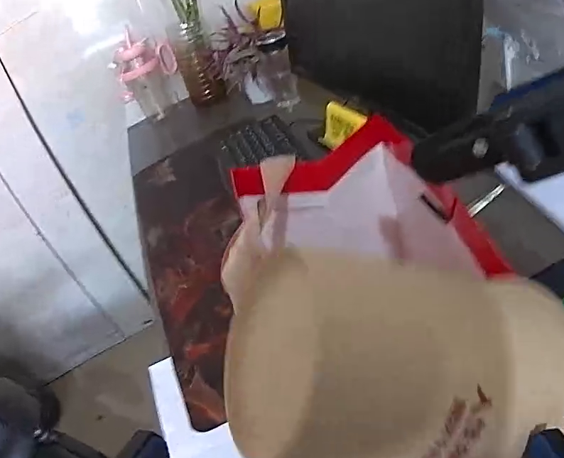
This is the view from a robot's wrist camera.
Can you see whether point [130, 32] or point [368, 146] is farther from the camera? Point [130, 32] is further.
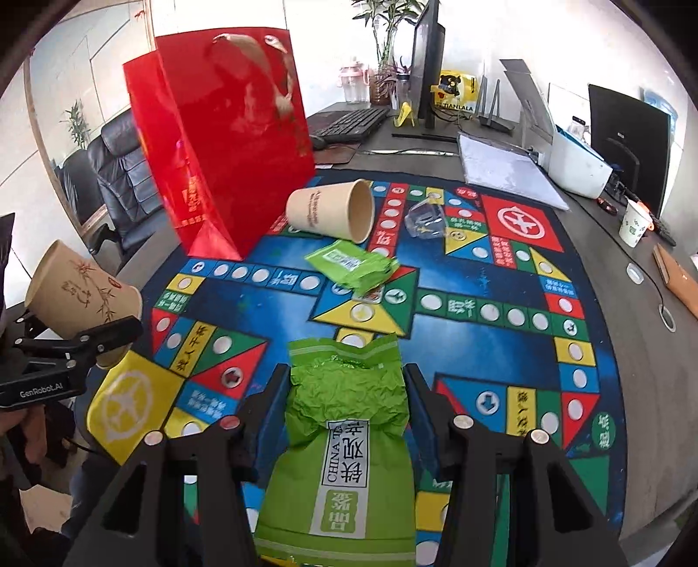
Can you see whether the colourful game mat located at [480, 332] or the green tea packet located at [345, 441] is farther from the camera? The colourful game mat is further.
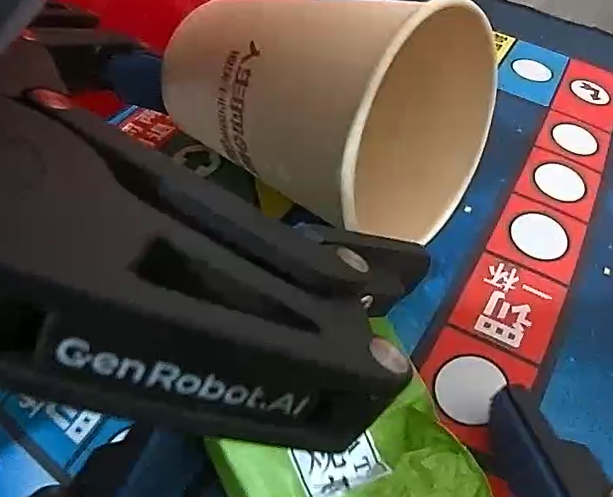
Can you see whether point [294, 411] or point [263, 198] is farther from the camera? Point [263, 198] is further.
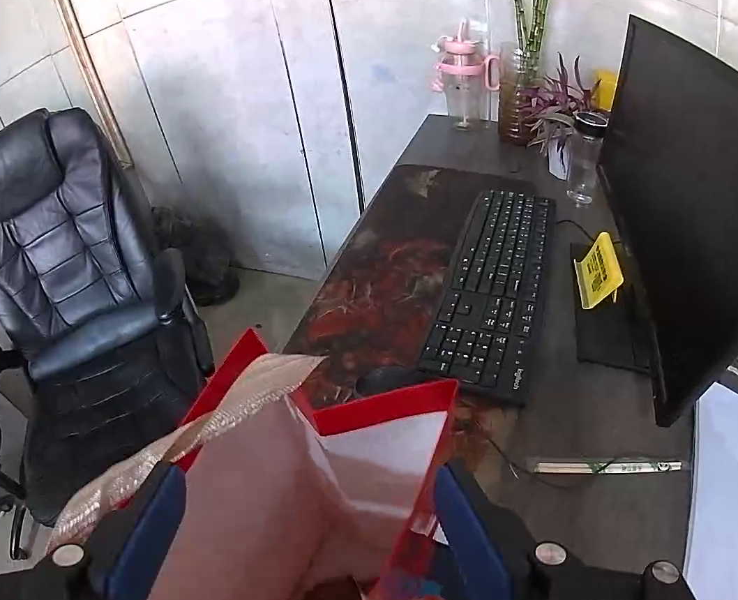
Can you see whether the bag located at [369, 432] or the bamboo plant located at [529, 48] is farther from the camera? The bamboo plant is further.
